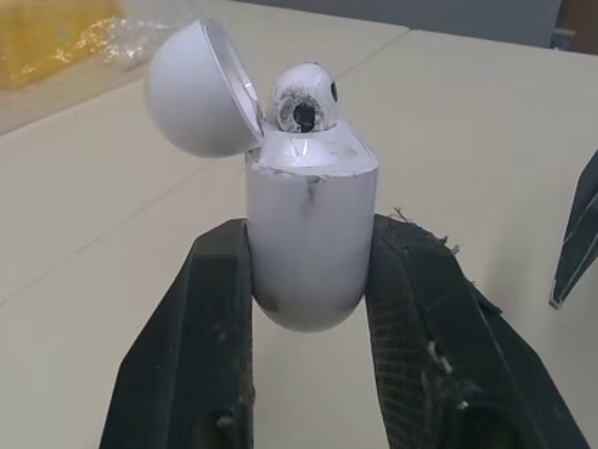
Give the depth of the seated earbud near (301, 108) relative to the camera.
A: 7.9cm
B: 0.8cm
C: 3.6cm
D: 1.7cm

A

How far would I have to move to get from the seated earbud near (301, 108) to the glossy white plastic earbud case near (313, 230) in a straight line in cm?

1.7cm.

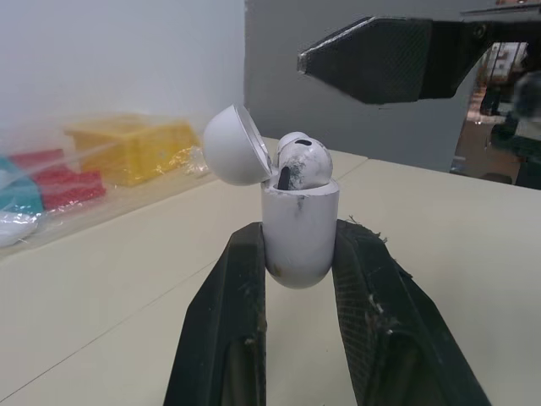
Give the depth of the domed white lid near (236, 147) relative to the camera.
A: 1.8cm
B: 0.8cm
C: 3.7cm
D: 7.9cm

D

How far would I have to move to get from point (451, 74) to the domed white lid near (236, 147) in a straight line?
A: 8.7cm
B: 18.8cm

A

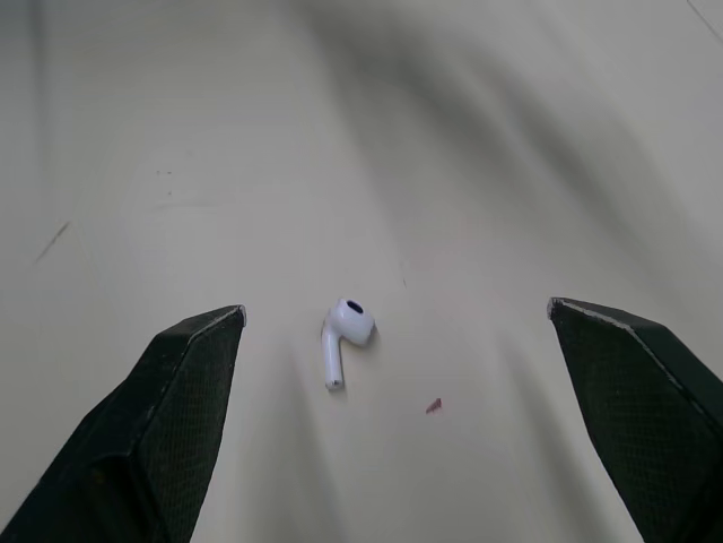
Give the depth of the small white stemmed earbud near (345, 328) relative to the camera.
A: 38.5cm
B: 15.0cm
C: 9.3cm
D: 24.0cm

B

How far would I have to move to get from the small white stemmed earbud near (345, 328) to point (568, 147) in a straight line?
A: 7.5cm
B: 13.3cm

B

